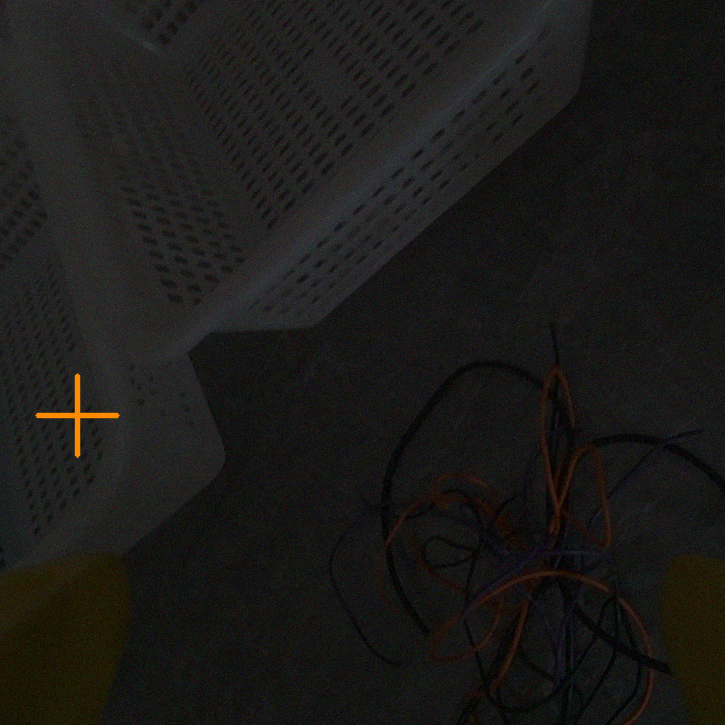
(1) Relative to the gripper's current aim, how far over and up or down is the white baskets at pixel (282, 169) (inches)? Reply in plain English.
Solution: Shift 2.7 in to the left and 0.7 in up.
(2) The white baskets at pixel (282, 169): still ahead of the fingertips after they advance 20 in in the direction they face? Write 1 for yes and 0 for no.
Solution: 0
